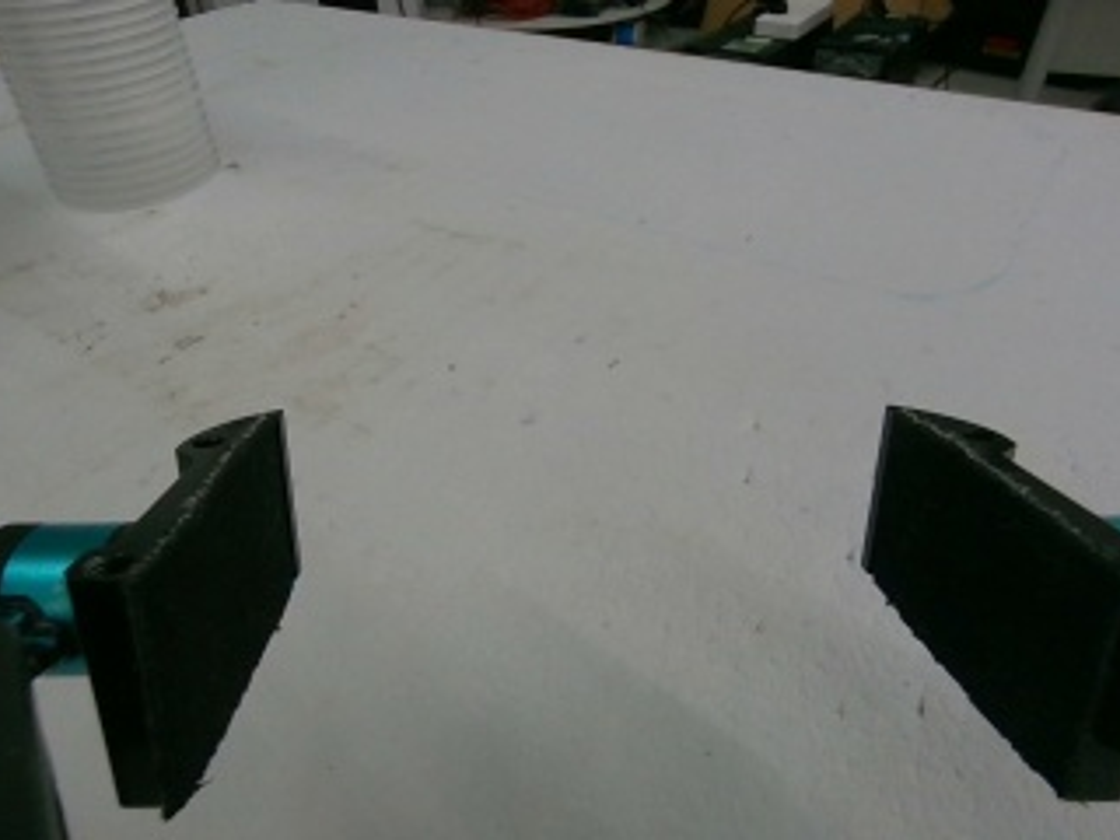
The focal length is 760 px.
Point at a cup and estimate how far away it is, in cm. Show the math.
Location: (113, 106)
Endpoints: (23, 115), (190, 62)
Span in pixels = sqrt((190 - 23)^2 + (115 - 62)^2) = 175 px
Actual span ≈ 6.6 cm
Depth = focal length * actual span / span in pixels = 760 * 6.6 / 175 = 28.7 cm
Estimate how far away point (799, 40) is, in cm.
133.2
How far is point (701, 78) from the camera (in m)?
0.398
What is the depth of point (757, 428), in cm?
18.4
